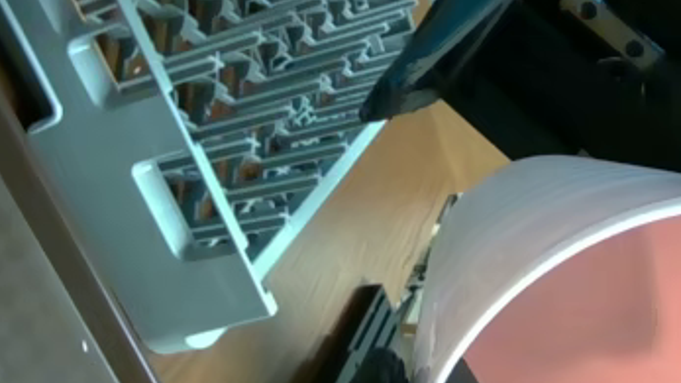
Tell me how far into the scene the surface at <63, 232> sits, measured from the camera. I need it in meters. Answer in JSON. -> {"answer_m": 0.368}
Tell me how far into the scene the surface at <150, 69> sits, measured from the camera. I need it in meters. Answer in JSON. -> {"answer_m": 0.324}
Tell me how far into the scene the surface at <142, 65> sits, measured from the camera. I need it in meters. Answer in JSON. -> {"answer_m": 0.332}
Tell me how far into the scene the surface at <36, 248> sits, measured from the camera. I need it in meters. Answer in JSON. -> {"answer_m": 0.365}
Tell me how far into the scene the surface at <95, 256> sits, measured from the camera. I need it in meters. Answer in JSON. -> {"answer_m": 0.387}
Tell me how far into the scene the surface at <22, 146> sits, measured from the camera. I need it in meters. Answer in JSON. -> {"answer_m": 0.356}
